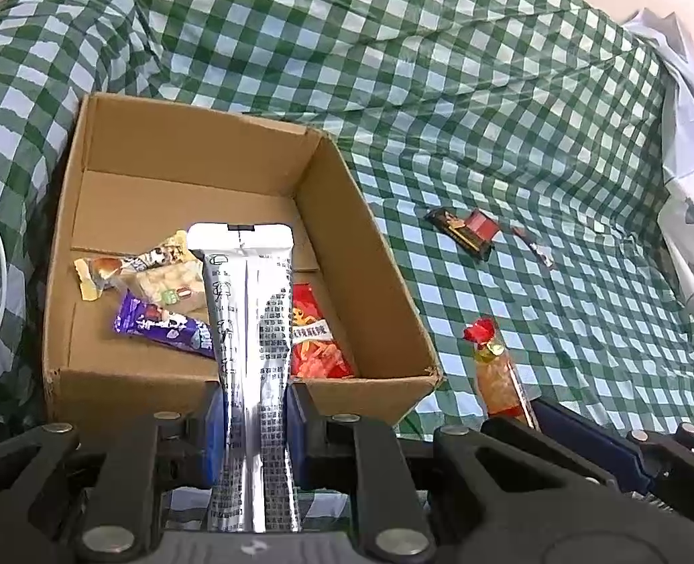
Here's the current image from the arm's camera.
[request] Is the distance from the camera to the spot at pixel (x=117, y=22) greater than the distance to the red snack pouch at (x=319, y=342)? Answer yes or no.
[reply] yes
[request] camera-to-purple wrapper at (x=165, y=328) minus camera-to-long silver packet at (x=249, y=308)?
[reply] The purple wrapper at (x=165, y=328) sits deeper in the scene than the long silver packet at (x=249, y=308), by 0.216 m.
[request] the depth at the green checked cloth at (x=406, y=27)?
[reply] From the lens, the green checked cloth at (x=406, y=27) is about 0.786 m away.
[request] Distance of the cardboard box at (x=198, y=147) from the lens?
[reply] From the lens, the cardboard box at (x=198, y=147) is about 0.540 m away.
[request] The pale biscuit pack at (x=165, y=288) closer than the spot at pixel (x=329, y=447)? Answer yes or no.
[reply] no
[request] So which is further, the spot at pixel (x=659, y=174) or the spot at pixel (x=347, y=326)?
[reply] Between the spot at pixel (x=659, y=174) and the spot at pixel (x=347, y=326), the one lying at greater depth is the spot at pixel (x=659, y=174).
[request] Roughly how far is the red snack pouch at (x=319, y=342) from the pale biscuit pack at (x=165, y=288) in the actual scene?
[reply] The distance from the red snack pouch at (x=319, y=342) to the pale biscuit pack at (x=165, y=288) is 0.152 m.
